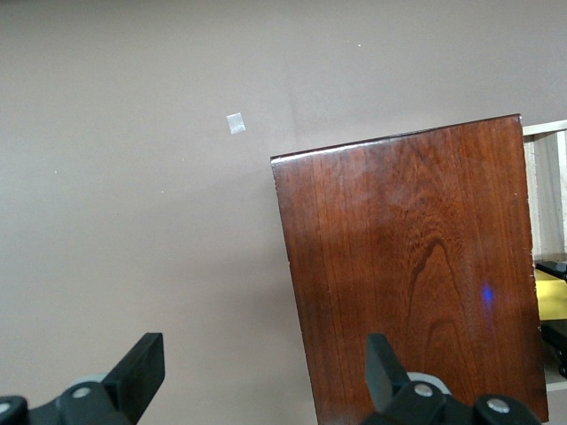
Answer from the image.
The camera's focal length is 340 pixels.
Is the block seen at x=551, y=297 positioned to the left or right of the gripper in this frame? right
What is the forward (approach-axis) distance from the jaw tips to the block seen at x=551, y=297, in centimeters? 22.8 cm
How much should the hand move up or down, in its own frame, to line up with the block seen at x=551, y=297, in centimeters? 5.2 cm down
